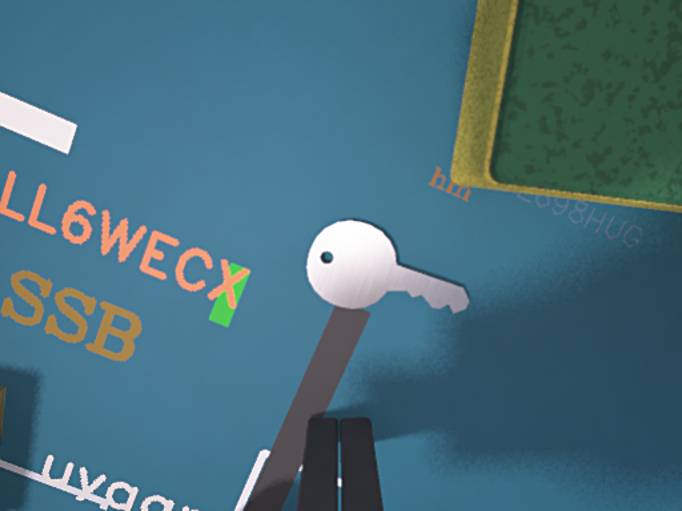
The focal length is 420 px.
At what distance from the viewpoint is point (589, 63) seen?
0.076 meters

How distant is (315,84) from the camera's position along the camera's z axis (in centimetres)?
11.3

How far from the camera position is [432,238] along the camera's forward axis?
0.119 m

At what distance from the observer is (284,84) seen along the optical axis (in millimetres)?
113

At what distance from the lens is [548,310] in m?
0.122

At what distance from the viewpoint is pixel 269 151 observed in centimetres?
11.5

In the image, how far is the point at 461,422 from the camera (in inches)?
5.04

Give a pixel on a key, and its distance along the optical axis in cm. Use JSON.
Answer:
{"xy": [370, 270], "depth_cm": 11.7}

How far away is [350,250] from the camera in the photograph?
0.381 feet
